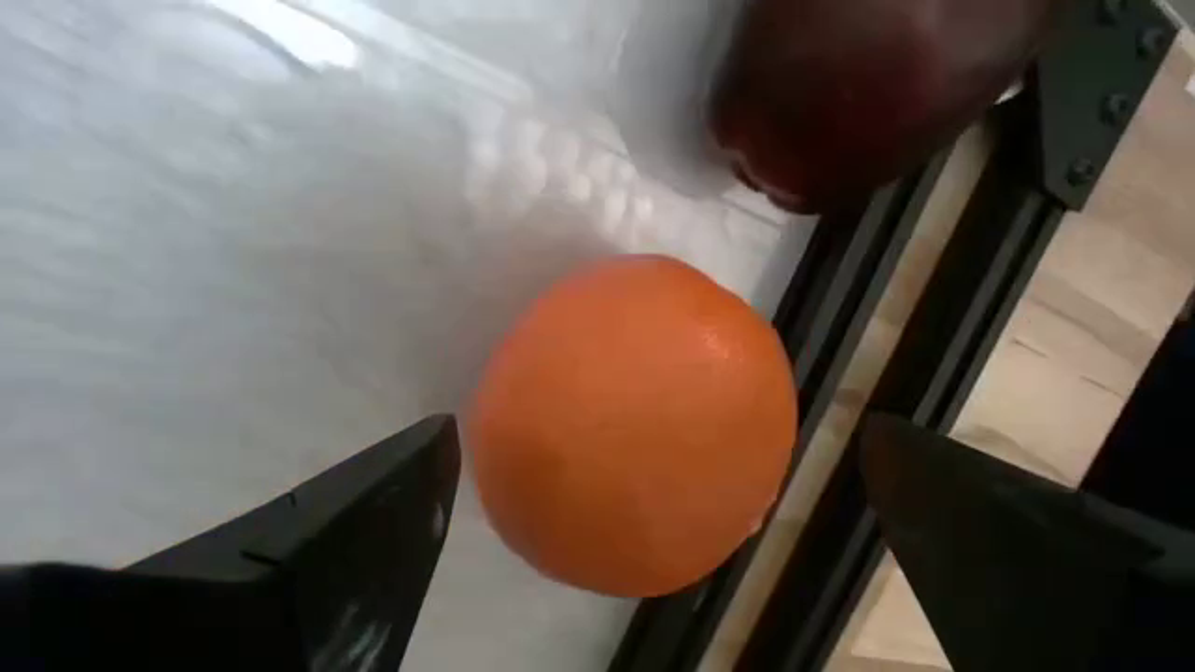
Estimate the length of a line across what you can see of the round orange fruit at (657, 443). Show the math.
True size ≈ 7.8 cm
Edges: (498, 348), (768, 510)
Size in pixels = √((768 - 498)² + (510 - 348)²) = 315 px
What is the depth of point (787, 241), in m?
0.210
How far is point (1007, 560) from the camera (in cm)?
7.2
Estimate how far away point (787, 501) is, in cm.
23.8
